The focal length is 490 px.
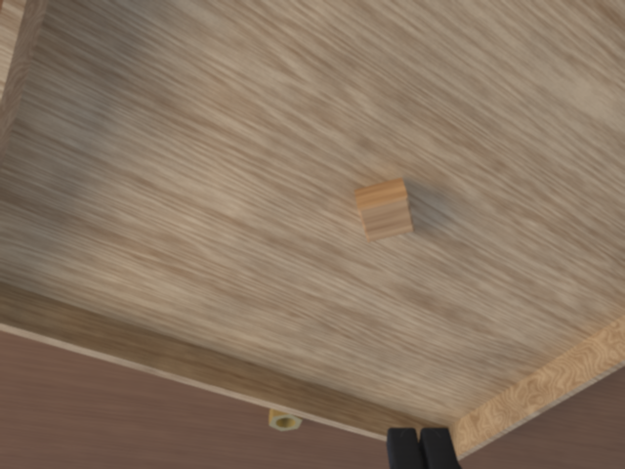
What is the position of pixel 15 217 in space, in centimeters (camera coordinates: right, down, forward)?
(-12.5, -0.7, 20.6)

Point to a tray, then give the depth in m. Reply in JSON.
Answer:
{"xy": [252, 220], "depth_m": 0.212}

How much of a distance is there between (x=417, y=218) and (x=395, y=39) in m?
0.08

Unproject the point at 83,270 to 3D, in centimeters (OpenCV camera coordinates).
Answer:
(-10.6, 1.7, 22.8)

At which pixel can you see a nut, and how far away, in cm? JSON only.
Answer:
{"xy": [283, 420], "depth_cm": 32.1}

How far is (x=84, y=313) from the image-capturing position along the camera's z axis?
0.799 feet

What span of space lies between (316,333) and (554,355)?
0.470 ft

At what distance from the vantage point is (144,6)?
0.15m

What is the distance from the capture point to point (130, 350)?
244 millimetres

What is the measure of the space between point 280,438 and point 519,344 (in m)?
0.18

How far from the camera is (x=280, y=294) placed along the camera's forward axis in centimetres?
24.4

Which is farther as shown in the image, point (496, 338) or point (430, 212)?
point (496, 338)

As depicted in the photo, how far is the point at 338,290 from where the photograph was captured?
0.24 meters

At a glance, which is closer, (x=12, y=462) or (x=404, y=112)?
(x=404, y=112)

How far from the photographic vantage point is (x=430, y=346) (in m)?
0.28

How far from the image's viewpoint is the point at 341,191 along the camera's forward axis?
0.669 feet

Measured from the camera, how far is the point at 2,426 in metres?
0.32

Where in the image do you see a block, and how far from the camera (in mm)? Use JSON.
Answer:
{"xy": [385, 209], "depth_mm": 193}

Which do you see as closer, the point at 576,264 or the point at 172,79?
the point at 172,79

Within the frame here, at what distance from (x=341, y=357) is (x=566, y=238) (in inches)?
5.27
